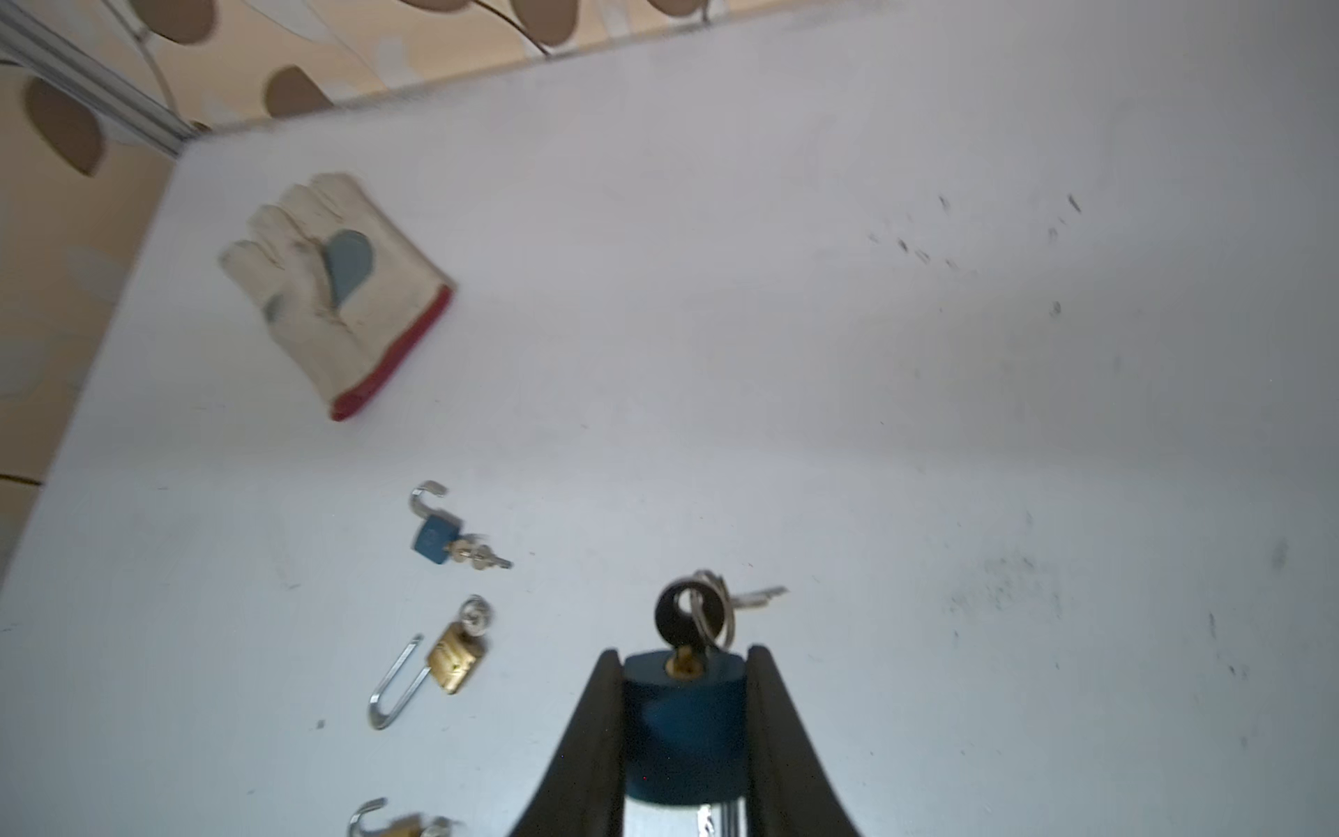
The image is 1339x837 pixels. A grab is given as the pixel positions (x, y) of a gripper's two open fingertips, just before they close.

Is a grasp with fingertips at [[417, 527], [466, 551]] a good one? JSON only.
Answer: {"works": true}

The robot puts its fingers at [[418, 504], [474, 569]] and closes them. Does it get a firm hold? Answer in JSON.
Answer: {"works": true}

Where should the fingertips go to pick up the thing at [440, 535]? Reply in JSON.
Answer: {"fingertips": [[407, 528], [477, 550]]}

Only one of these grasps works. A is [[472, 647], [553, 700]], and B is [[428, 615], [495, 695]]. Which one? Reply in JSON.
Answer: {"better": "B", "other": "finger_hits_object"}

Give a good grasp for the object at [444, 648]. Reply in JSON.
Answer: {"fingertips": [[439, 622], [485, 684]]}

